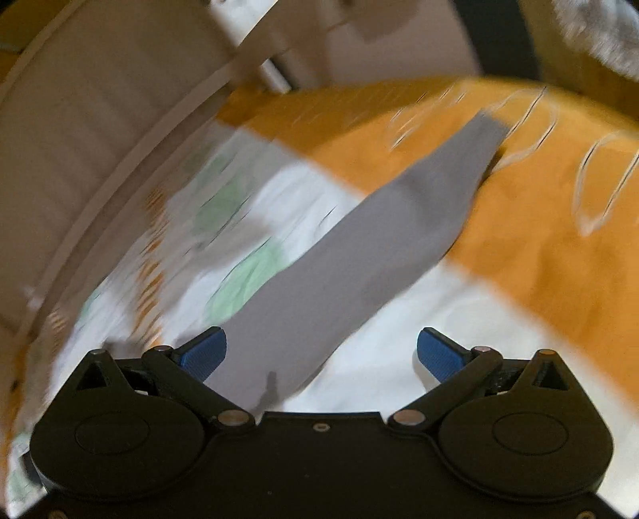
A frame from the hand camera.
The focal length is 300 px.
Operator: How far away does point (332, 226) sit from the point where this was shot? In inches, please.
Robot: 10.3 inches
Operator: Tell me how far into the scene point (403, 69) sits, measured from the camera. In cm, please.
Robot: 33.1 centimetres
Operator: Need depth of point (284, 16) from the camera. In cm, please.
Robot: 44.6 centimetres
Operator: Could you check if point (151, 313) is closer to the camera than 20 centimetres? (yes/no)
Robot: no
